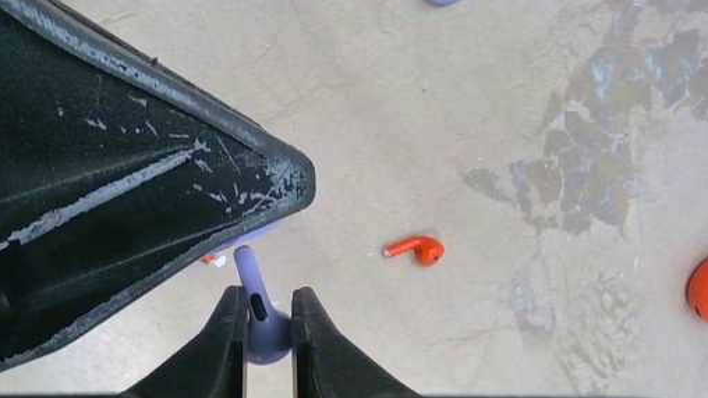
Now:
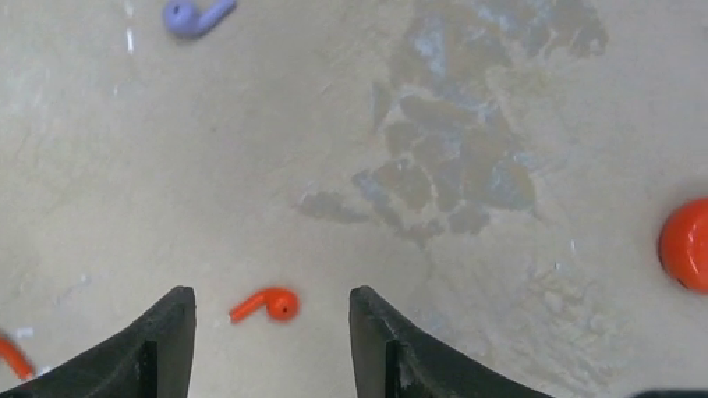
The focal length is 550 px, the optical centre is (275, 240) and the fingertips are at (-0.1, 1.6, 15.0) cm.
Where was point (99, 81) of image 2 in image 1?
[348, 15]
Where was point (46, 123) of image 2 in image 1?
[292, 38]
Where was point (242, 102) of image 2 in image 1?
[453, 74]
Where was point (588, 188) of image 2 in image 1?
[662, 222]
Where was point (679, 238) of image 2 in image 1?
[706, 277]
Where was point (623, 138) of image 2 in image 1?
[698, 192]
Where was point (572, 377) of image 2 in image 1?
[597, 360]
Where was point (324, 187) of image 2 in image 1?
[487, 165]
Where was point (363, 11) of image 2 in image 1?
[567, 28]
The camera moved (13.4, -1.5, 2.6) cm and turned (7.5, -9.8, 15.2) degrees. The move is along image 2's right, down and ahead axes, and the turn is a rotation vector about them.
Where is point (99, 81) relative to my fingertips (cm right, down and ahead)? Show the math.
Match in image 1: (348, 15)
Lens distortion: small
With the camera's turn undone = (348, 15) rotated by (-7.5, 9.8, -15.2) degrees = (388, 66)
Parallax in x = 388 - 99 = 289 px
Pixels from centre = 388 - 275 = 113 px
Depth = (focal length * move right - pixels from centre * move ahead) / parallax = (550 * 13.4 - 113 * 2.6) / 289 = (7370 - 293.8) / 289 = 7076.2 / 289 = 24.5 cm
Right of the camera = (x - centre x) * depth / focal length = (99 - 275) * 24.5 / 550 = -7.8 cm
Down from the camera = (y - centre y) * depth / focal length = (81 - 240) * 24.5 / 550 = -7.1 cm
From the fingertips = (right, down, depth) - fingertips = (-7.8, -7.1, 24.5) - (-0.1, 1.6, 15.0) = (-7.7, -8.7, 9.5) cm
Between the fingers? no
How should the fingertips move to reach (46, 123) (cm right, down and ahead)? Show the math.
Match in image 1: (292, 38)
Lens distortion: small
With the camera's turn undone = (292, 38) rotated by (-7.5, 9.8, -15.2) degrees = (341, 104)
Parallax in x = 341 - 46 = 295 px
Pixels from centre = 341 - 275 = 66 px
Depth = (focal length * move right - pixels from centre * move ahead) / parallax = (550 * 13.4 - 66 * 2.6) / 295 = (7370 - 171.6) / 295 = 7198.4 / 295 = 24.4 cm
Right of the camera: about -10.3 cm
Down from the camera: about -5.3 cm
From the fingertips = (right, down, depth) - fingertips = (-10.3, -5.3, 24.4) - (-0.1, 1.6, 15.0) = (-10.2, -6.9, 9.4) cm
Between the fingers? no
